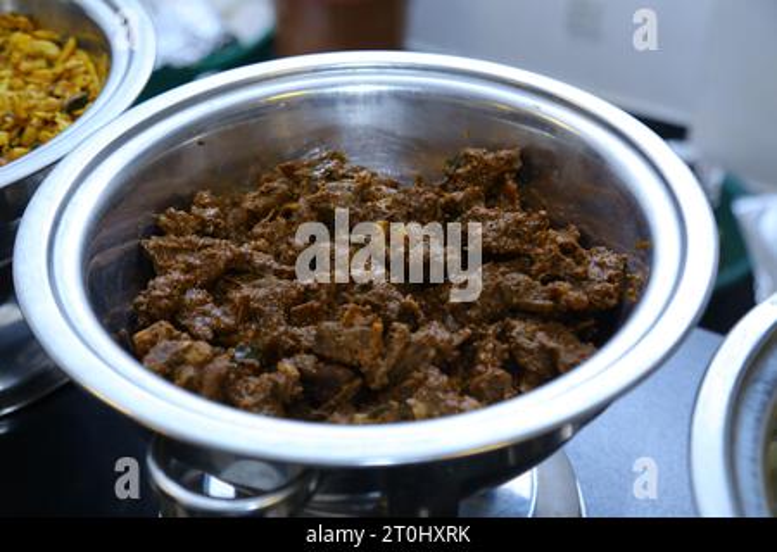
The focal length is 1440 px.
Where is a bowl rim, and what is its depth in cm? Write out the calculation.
Pixel: (320, 435)
Opposite edges: (25, 311), (708, 290)
Apparent size = √((708 − 25)² + (311 − 290)²) = 683 px
True size ≈ 32.7 cm
Depth = focal length × true size / apparent size = 1440 × 32.7 / 683 = 68.9 cm
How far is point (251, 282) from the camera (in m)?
0.836
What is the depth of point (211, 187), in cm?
89.2
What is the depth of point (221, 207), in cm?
88.4
